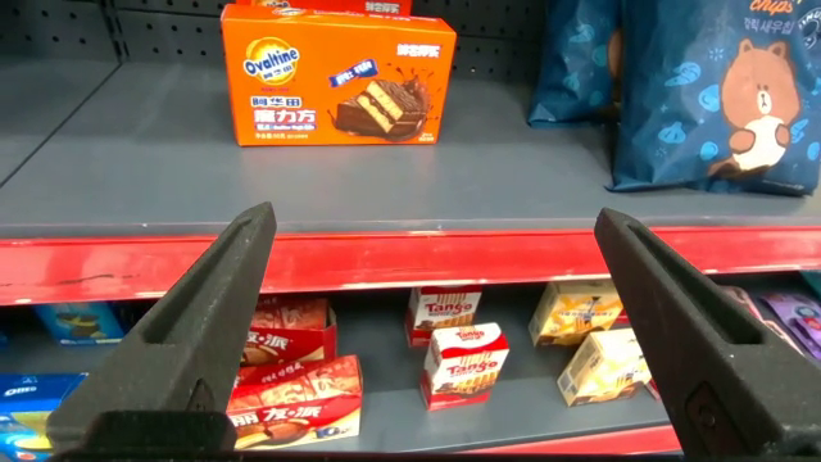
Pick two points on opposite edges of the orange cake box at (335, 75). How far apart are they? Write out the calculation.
True span ~ 17.3 cm
Edge pixels: (227, 75), (449, 75)
Span in pixels = 449 - 227 = 222 px
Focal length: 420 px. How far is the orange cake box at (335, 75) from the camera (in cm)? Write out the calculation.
Distance from the camera = focal length * true span / span in pixels = 420 * 17.3 / 222 = 32.7 cm
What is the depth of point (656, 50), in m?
0.340
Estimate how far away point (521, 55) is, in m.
0.526
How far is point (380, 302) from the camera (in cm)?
72.0
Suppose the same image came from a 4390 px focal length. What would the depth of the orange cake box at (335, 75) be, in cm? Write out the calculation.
Distance from the camera = focal length * true span / span in pixels = 4390 * 17.3 / 222 = 342.1 cm
